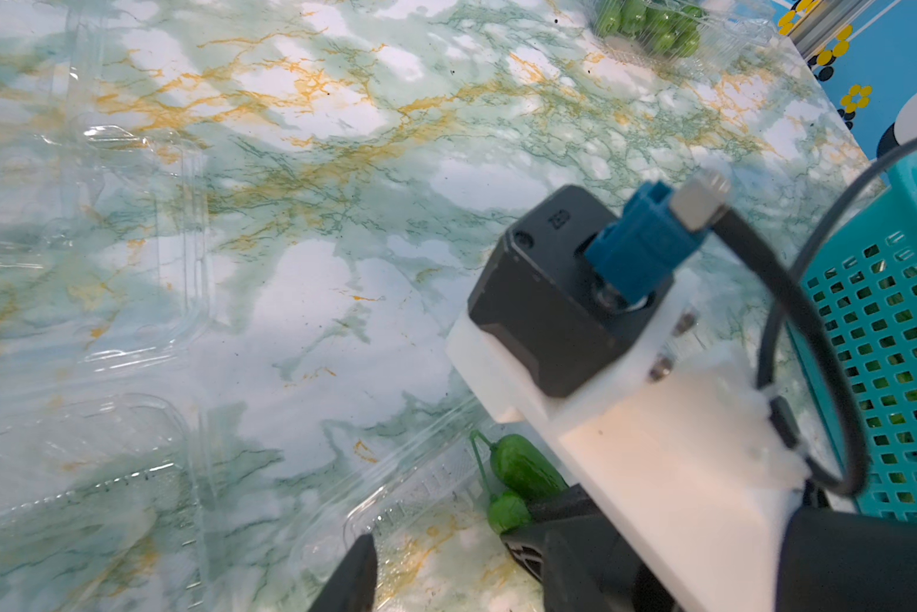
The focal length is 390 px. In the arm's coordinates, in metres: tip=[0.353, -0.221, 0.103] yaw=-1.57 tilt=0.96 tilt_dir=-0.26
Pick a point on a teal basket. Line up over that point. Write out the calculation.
Teal basket: pixel (889, 287)
Spot straight below the gripper: (380, 544)
Error right in the image ≈ 0.291 m
Error up in the image ≈ 0.131 m
Image right, in the arm's axes = (cos(yaw), sin(yaw)) = (cos(-1.57), sin(-1.57)) = (0.001, -1.000)
Image up, in the arm's axes = (-sin(yaw), cos(yaw)) = (1.000, 0.001)
Move = error right × image right + error up × image up = 0.291 × (0.001, -1.000) + 0.131 × (1.000, 0.001) = (0.131, -0.291) m
New position = tip + move = (0.353, -0.221) + (0.131, -0.291) = (0.484, -0.512) m
Length of the move = √(0.131² + (-0.291)²) = 0.319 m
Lined up before the move (within 0.02 m)? 0.319 ≥ 0.02, so no
